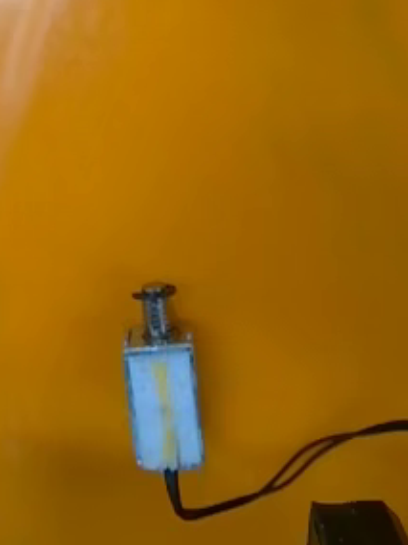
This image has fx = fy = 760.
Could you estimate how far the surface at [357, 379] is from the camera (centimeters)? ~13.2cm
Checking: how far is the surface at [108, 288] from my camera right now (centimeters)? ~12.5cm
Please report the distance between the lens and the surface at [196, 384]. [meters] ~0.121m
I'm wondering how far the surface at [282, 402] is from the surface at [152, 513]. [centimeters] ~3.1cm
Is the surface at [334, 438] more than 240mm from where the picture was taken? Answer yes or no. No
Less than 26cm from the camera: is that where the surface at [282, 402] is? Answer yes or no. Yes
